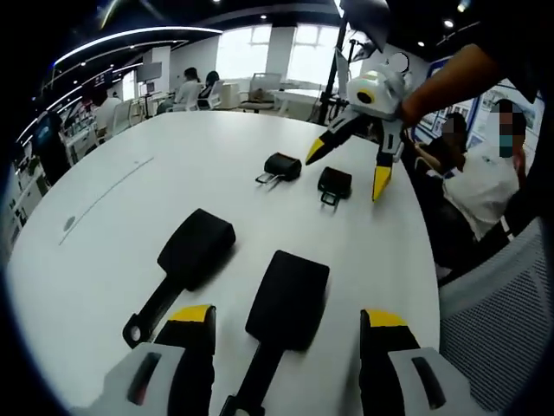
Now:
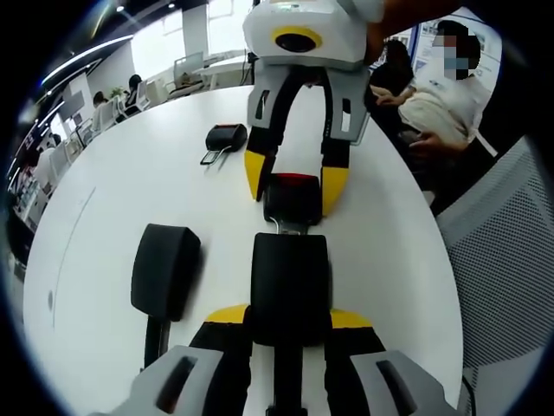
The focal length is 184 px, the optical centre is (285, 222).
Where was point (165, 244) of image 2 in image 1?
[208, 229]
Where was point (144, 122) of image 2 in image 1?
[212, 121]
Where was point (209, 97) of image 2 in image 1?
[276, 122]
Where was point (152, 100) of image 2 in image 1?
[223, 102]
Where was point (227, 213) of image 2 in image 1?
[264, 227]
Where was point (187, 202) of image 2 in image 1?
[234, 206]
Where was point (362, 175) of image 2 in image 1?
[385, 234]
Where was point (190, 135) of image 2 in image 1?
[251, 149]
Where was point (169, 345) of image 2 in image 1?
[171, 307]
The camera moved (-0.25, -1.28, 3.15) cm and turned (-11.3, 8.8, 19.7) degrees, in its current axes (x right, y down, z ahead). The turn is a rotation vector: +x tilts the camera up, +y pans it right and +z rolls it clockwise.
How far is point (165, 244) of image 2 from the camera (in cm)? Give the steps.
In image 1: (208, 229)
Lens distortion: too large to triangulate
Depth by eye ≈ 12.0 cm
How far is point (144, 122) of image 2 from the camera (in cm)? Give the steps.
In image 1: (212, 121)
Lens distortion: too large to triangulate
Depth by eye ≈ 36.0 cm
